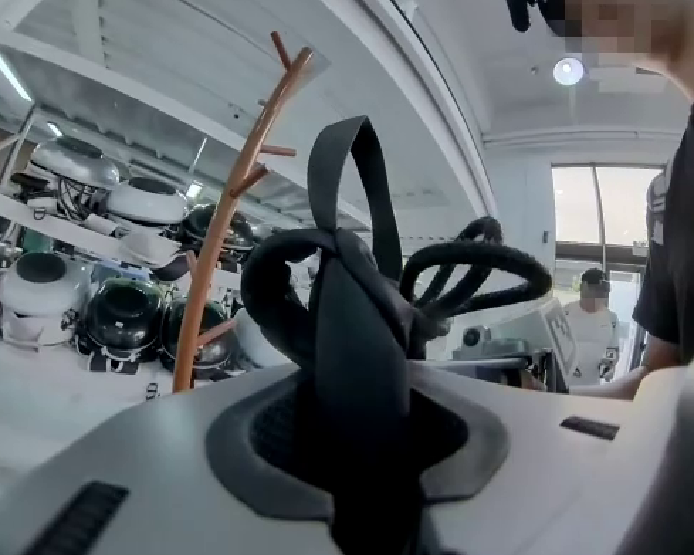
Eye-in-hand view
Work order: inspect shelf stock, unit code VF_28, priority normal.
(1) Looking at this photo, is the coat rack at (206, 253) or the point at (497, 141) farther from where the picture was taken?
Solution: point at (497, 141)
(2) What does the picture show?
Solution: It shows a bright room with a black strap looped up in the foreground, a wooden stand, shelves of rounded black and white items, and two people on the right.
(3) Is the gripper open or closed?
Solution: I can't tell, because no gripper jaws are clearly visible in the photo.
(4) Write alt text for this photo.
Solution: Wide-angle indoor view of black straps rising from a pale surface, with a branching wooden stand and shelves of rounded gear behind.
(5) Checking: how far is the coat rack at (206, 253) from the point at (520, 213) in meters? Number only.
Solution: 4.62
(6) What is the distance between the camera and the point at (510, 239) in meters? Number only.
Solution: 3.30
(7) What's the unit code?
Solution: The unit code is VF_28.
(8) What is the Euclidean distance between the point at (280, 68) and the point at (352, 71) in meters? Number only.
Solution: 0.72
